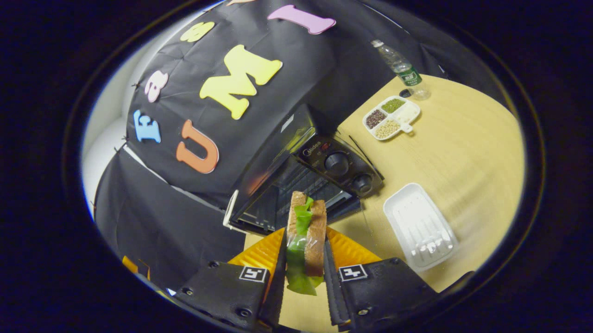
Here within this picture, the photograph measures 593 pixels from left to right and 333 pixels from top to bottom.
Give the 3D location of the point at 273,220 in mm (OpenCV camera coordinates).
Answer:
(-73, 170, 417)

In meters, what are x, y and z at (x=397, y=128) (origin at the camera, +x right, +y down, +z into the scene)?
(0.239, -0.114, 0.291)

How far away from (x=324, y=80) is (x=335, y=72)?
0.064 m

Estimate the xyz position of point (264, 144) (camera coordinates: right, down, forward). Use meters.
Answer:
(-0.163, -0.139, 0.705)

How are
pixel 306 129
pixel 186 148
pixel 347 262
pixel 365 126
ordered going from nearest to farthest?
pixel 347 262 < pixel 306 129 < pixel 365 126 < pixel 186 148

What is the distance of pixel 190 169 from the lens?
0.821 metres

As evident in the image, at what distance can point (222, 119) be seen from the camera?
62.2 cm

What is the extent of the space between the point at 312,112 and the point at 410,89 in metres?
0.283

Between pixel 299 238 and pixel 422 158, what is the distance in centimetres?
27.8

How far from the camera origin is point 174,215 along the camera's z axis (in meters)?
0.711

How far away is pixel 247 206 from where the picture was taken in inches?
11.83

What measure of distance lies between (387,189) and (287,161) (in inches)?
8.17

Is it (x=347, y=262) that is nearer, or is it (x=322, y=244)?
(x=347, y=262)

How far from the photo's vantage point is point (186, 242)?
0.733 m

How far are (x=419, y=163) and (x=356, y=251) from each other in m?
0.249

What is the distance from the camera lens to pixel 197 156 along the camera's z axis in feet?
2.490

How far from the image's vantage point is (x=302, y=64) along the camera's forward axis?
44.9 cm

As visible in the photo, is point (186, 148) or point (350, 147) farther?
point (186, 148)

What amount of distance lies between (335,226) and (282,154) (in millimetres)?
221

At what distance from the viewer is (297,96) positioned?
1.796 ft

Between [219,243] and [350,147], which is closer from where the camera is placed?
[350,147]

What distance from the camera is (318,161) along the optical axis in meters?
0.224

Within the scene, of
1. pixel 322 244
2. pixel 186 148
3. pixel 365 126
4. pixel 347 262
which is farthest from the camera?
pixel 186 148
